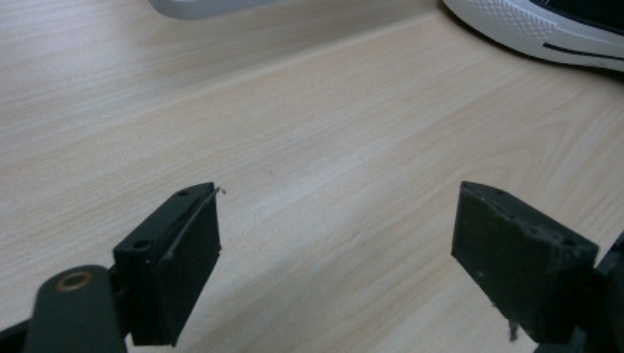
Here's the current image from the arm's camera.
Q1. Let me know the depth of the surface at [345, 224].
A1. The surface at [345, 224] sits about 150 millimetres away.

Q2. How far apart, point to point, are the surface at [364, 158] and the surface at [468, 250]?
A2. Just about 91 millimetres.

Q3. Determine the distance from the surface at [345, 224] to the surface at [530, 302].
A3. I get 88 millimetres.

Q4. Is the surface at [530, 302] nearer to the point the photo was taken from than the surface at [286, 52]? Write 1 for yes and 0 for no.
A4. 1

